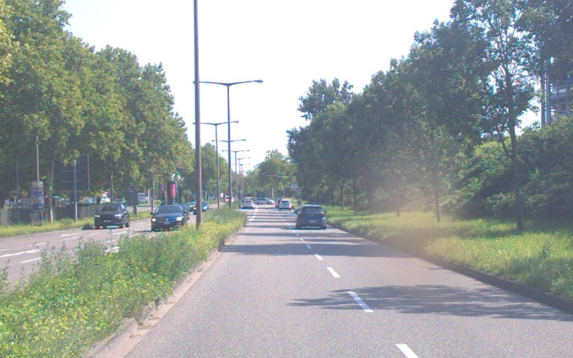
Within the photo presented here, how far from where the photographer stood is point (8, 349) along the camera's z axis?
714 cm

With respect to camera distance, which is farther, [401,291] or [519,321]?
[401,291]

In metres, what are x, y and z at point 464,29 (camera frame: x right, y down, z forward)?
(6.58, -5.28, 32.86)

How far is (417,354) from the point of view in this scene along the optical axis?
9.19 m

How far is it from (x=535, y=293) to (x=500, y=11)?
16.6 meters

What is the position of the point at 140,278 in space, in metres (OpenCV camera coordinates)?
(-2.19, 1.43, 13.50)

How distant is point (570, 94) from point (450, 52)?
11.4 meters

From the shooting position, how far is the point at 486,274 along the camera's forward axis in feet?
60.5

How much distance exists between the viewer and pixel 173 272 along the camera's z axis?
1493cm

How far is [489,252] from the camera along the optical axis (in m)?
20.5

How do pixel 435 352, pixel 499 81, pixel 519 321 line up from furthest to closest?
pixel 499 81 → pixel 519 321 → pixel 435 352

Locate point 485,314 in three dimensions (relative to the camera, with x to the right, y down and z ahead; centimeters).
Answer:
(286, 185, 1274)

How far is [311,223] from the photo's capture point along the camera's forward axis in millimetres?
52328

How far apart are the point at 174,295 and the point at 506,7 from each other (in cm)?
1882

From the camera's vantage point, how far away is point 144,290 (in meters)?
12.2

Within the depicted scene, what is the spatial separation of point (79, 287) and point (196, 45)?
22.5m

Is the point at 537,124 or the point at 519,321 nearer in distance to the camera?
the point at 519,321

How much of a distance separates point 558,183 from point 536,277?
2509 centimetres

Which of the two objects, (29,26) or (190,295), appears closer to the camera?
(190,295)

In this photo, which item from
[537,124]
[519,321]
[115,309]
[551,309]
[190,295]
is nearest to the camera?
[115,309]

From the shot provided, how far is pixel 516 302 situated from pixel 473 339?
4240mm

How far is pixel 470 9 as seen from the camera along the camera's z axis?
30403 millimetres

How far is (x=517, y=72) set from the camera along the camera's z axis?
30.8 metres
